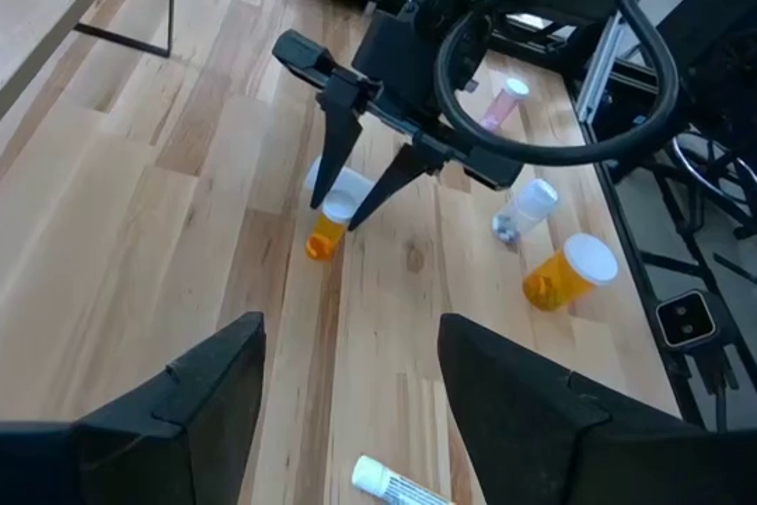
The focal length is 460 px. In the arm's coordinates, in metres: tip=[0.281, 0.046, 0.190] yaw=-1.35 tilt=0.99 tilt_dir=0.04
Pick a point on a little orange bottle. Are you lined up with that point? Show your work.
Little orange bottle: at (327, 234)
Going straight down, the gripper lands at: (247, 479)
Offset right in the image ≈ 0.042 m
Offset up in the image ≈ 0.167 m
Image right, in the arm's axes = (cos(yaw), sin(yaw)) = (cos(-1.35), sin(-1.35)) = (0.219, -0.976)
Image up, in the arm's axes = (-sin(yaw), cos(yaw)) = (0.976, 0.219)
Move = offset right × image right + offset up × image up = 0.042 × (0.219, -0.976) + 0.167 × (0.976, 0.219) = (0.172, -0.004) m
New position = tip + move = (0.281, 0.046) + (0.172, -0.004) = (0.453, 0.042) m
Length of the move = √(0.172² + (-0.004)²) = 0.172 m
Lined up (within 0.02 m)? 0.172 ≥ 0.02, so no
